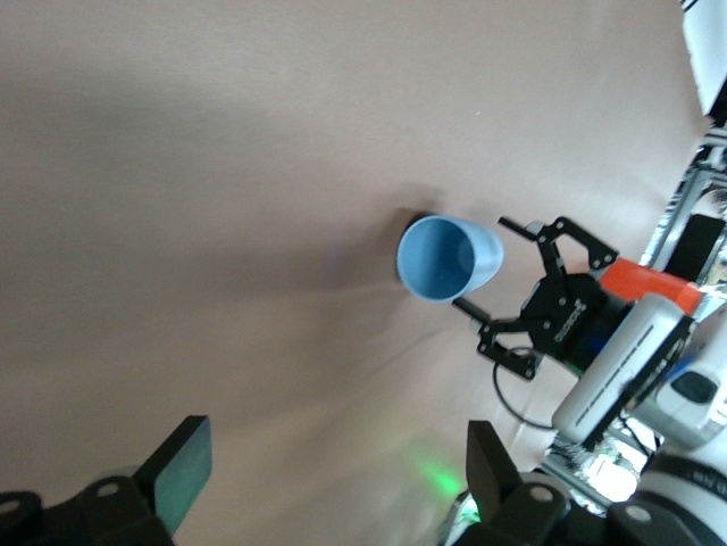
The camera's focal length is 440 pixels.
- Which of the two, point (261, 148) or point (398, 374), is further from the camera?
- Point (398, 374)
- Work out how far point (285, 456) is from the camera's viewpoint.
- ~0.419 meters
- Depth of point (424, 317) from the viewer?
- ~0.510 meters
